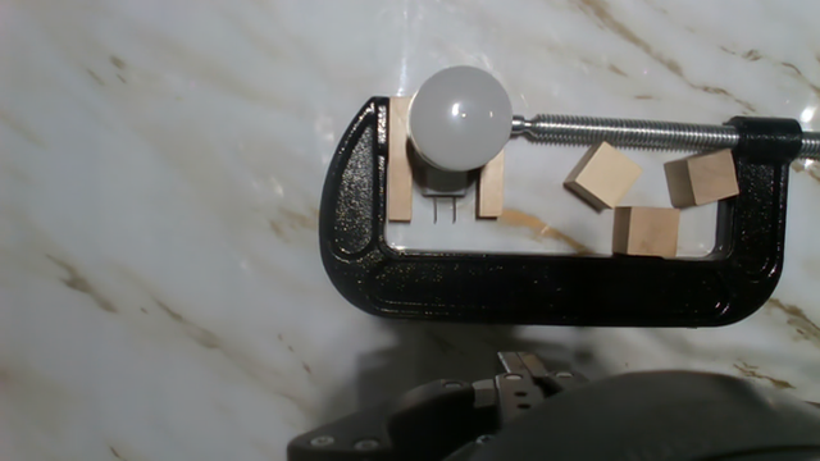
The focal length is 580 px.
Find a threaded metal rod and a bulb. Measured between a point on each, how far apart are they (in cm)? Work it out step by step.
Threaded metal rod: pixel (573, 129), depth ≈ 36.2 cm
Bulb: pixel (459, 106), depth ≈ 26.8 cm
Difference in the image plane ≈ 7.8 cm
Depth difference = 36.2 - 26.8 = 9.4 cm
Straight-line distance = √(difference in the image plane² + depth difference²) = √(7.8² + 9.4²) = 12.2 cm
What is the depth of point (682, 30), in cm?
37.7
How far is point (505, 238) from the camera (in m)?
0.382
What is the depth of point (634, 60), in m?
0.377
